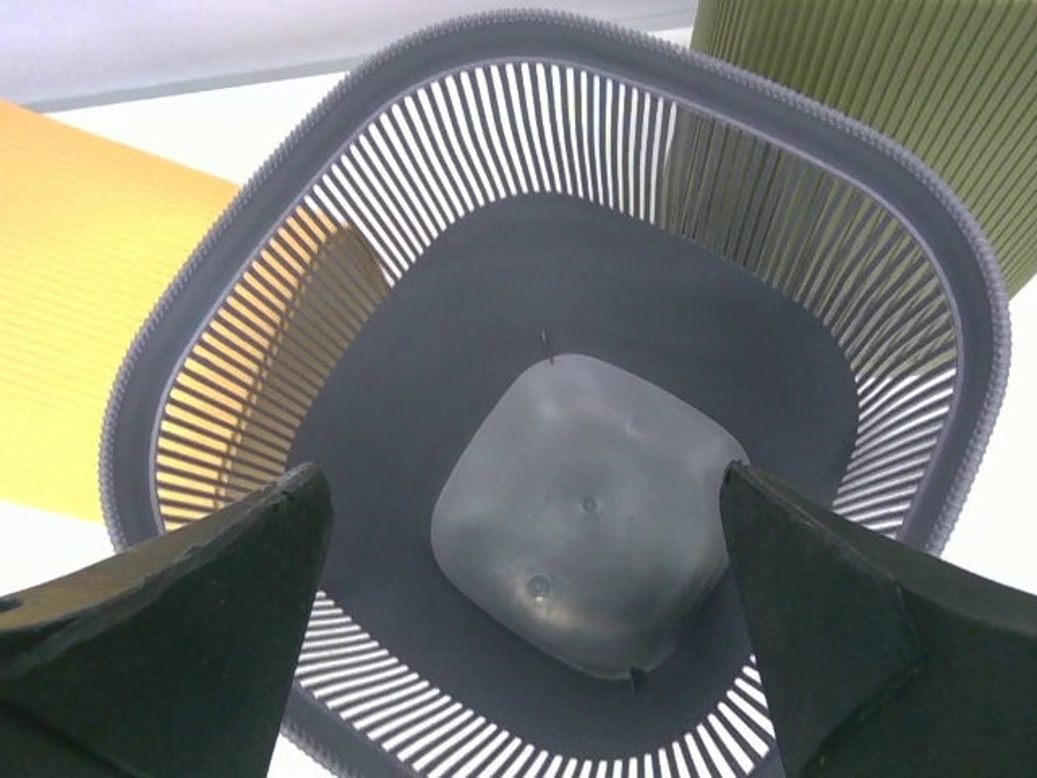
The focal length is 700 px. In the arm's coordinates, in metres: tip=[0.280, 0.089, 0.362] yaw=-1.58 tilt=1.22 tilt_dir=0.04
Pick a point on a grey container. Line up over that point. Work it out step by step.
Grey container: pixel (566, 230)
Spot straight below the gripper: (603, 589)
Error right in the image ≈ -0.004 m
Error up in the image ≈ 0.163 m
Image right, in the arm's axes = (cos(yaw), sin(yaw)) = (cos(-1.58), sin(-1.58)) = (-0.009, -1.000)
Image up, in the arm's axes = (-sin(yaw), cos(yaw)) = (1.000, -0.009)
Move = error right × image right + error up × image up = -0.004 × (-0.009, -1.000) + 0.163 × (1.000, -0.009) = (0.163, 0.003) m
Goal = tip + move = (0.280, 0.089) + (0.163, 0.003) = (0.443, 0.092) m
Distance to move = √(0.163² + 0.003²) = 0.163 m
Lined up already (within 0.02 m)? 0.163 ≥ 0.02, so no
